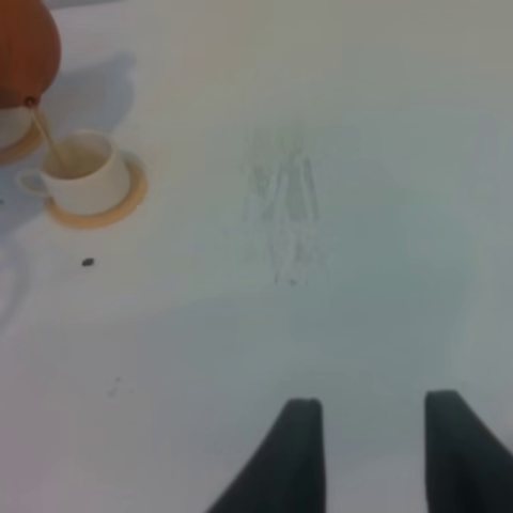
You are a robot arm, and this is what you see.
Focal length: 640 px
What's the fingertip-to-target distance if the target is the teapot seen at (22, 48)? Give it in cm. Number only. 38.6
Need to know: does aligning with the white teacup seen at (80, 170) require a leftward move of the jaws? yes
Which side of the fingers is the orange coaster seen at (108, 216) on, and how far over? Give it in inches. 6.8 left
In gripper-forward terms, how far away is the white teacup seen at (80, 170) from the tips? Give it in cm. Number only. 37.4
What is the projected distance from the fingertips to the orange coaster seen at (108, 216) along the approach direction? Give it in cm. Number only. 34.9
